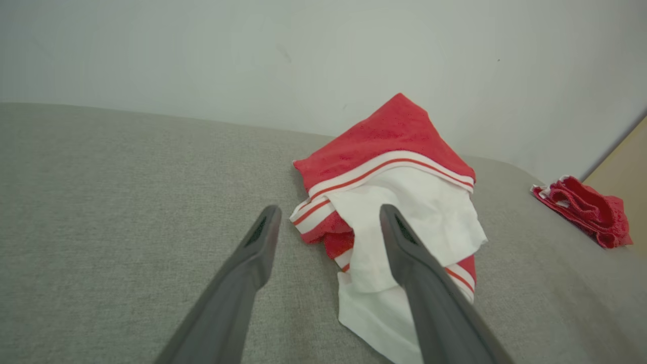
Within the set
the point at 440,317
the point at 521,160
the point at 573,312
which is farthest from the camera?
the point at 521,160

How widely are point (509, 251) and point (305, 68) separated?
1.515 ft

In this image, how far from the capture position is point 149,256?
15.3 cm

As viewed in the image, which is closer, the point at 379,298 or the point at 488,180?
the point at 379,298

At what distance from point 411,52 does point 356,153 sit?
0.460m

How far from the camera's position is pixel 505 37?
591mm

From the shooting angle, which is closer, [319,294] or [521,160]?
[319,294]

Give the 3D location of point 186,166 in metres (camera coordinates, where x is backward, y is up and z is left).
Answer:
(-0.235, 0.009, 0.128)

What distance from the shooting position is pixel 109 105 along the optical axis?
46.4cm

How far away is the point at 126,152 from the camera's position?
0.760ft

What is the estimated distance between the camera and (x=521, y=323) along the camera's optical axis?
0.190 metres

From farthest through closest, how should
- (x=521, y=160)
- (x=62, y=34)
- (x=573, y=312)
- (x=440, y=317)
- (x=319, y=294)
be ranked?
(x=521, y=160)
(x=62, y=34)
(x=573, y=312)
(x=319, y=294)
(x=440, y=317)

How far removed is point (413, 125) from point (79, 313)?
248 mm

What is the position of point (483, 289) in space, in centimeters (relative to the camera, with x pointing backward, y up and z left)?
(-20.7, -9.5, -13.6)

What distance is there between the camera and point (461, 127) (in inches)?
28.51

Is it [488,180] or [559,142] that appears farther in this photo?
[559,142]

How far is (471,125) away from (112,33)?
0.860 meters

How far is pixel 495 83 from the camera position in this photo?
66.3 cm

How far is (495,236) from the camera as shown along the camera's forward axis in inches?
10.79

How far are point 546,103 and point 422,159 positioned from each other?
2.826 feet

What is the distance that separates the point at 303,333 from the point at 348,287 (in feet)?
0.123

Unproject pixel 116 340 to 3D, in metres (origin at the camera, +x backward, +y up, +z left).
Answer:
(-0.116, -0.080, 0.100)

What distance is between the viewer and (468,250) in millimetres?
166
